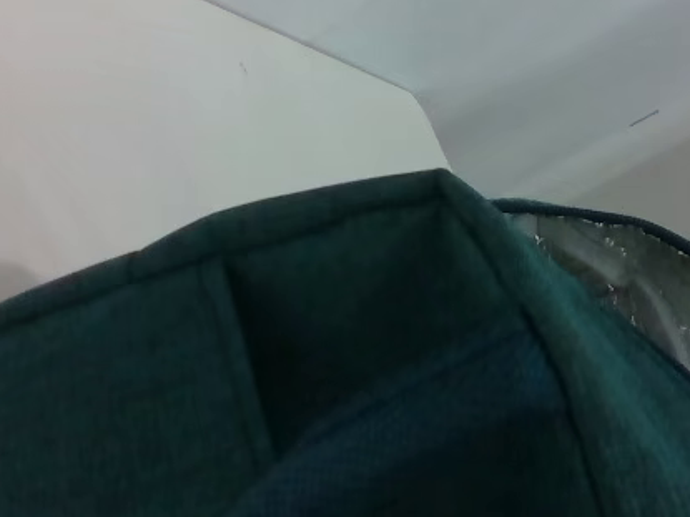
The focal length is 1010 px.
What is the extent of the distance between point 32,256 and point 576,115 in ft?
2.720

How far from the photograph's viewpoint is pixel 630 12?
2.824 feet

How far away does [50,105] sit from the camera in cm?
42.1

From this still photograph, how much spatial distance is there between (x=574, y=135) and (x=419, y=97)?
0.369 meters

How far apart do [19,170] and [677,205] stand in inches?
47.88

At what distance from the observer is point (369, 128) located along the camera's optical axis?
0.736 m

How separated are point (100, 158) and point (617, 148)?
3.323 feet

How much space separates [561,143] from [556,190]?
24.5cm

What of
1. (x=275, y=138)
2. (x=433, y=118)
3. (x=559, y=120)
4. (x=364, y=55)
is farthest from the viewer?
(x=559, y=120)

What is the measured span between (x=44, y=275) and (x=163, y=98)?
0.153 meters

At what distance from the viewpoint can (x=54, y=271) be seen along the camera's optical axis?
1.250 ft

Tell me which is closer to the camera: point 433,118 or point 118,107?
point 118,107

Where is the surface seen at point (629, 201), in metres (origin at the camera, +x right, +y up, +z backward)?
(0.417, 0.083, -1.467)

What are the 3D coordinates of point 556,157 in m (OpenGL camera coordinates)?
(0.263, 0.127, -1.247)

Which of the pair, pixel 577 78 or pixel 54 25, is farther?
pixel 577 78

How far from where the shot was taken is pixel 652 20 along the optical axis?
35.40 inches

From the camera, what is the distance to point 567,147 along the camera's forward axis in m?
1.223

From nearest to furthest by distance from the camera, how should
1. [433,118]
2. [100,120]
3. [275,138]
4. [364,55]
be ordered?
[100,120] < [275,138] < [364,55] < [433,118]

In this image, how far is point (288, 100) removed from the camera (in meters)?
0.633

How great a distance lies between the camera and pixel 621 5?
2.740 ft

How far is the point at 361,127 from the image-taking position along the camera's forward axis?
0.724m

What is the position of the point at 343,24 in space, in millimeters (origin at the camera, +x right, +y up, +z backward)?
(-1, 160, -684)

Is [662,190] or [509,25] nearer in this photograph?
[509,25]
